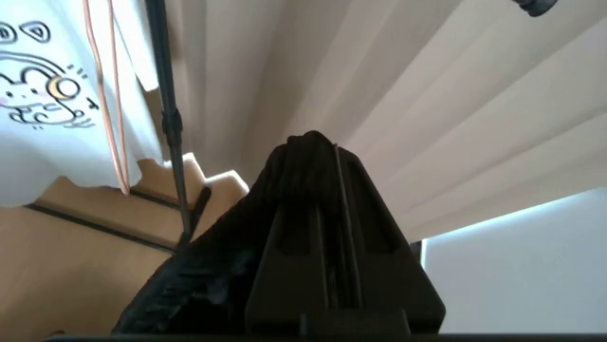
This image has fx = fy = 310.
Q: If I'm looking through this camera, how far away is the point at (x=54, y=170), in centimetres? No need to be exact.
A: 79 centimetres
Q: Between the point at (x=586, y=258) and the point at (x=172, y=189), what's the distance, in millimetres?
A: 1350 millimetres
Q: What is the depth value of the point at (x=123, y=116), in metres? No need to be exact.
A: 0.72 metres
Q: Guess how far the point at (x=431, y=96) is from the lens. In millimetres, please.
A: 642 millimetres
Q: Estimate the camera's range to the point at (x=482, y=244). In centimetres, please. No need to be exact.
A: 110 centimetres
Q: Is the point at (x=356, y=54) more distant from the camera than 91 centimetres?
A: no
